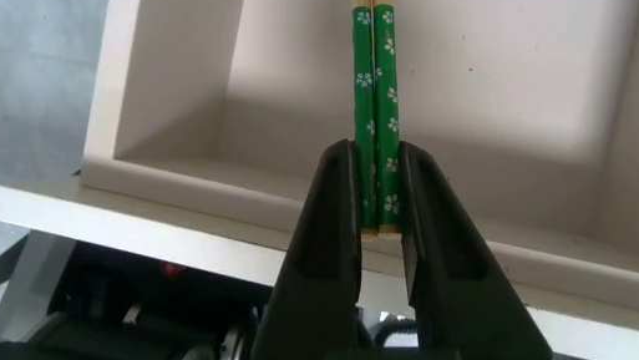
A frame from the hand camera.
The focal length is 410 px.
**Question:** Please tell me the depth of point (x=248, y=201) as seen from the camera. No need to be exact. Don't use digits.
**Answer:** twenty-three centimetres

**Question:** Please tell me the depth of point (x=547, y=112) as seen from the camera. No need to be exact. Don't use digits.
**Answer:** thirty-one centimetres

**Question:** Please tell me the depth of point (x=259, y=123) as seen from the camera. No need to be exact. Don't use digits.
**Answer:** thirty-five centimetres

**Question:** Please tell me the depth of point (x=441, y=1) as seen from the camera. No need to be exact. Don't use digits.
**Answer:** thirty-one centimetres

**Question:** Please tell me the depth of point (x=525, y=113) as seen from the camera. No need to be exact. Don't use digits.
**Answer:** thirty-one centimetres

